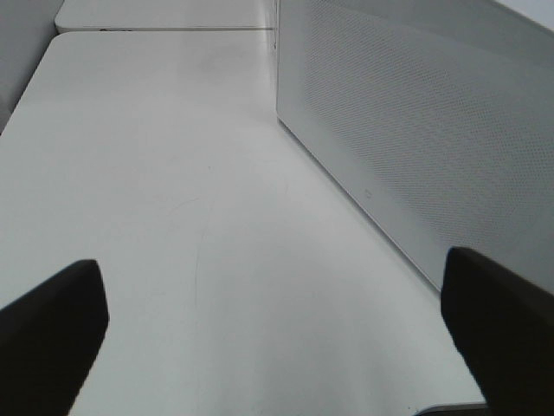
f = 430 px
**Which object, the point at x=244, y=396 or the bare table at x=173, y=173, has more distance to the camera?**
bare table at x=173, y=173

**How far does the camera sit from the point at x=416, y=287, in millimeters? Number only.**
373

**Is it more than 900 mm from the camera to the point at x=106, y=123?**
no

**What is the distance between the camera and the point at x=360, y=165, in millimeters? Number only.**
403

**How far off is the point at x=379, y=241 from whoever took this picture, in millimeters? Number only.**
405

